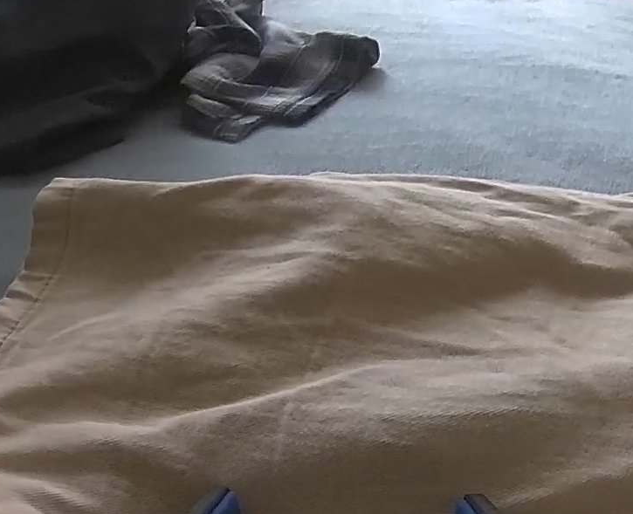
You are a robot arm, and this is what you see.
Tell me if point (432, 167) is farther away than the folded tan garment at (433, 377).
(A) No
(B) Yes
(B)

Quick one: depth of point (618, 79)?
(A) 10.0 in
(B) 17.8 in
(B)

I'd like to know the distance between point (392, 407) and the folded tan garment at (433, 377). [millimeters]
19 mm.

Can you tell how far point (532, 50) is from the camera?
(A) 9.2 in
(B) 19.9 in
(B)

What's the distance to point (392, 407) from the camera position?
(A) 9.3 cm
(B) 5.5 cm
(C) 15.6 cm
(C)

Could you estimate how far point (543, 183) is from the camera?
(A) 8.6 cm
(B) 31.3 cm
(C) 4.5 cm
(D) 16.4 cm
(B)

